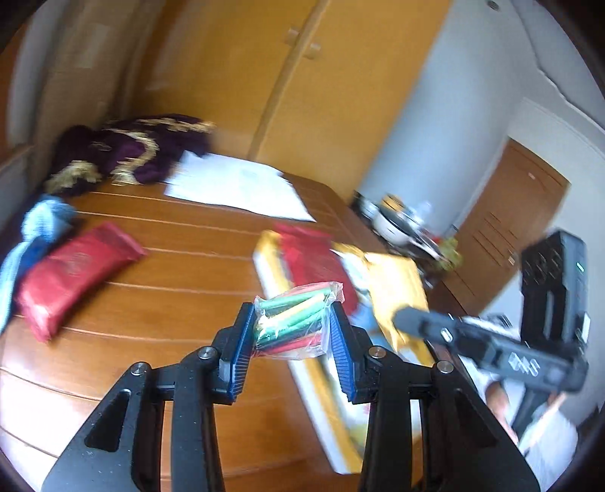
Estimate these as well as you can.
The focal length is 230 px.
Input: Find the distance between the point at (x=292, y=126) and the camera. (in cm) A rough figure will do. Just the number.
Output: 63
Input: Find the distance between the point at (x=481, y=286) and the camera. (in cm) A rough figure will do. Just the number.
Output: 200
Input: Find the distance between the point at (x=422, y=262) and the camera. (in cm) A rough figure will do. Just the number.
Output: 167
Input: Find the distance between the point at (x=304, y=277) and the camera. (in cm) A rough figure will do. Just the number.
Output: 25
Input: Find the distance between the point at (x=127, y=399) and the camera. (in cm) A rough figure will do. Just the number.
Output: 5
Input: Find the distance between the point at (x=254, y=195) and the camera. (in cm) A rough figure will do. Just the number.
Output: 49
